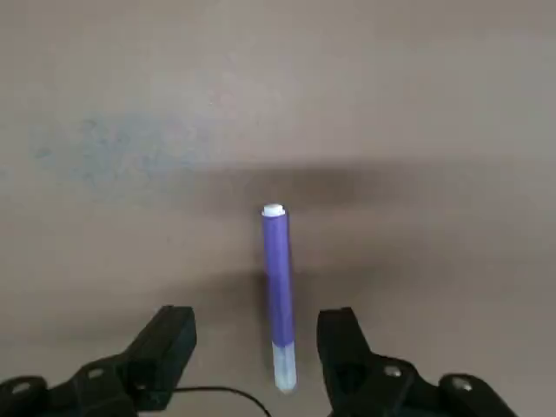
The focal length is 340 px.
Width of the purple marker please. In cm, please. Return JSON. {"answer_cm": 1.6}
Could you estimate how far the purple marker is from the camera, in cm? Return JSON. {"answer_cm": 22.6}
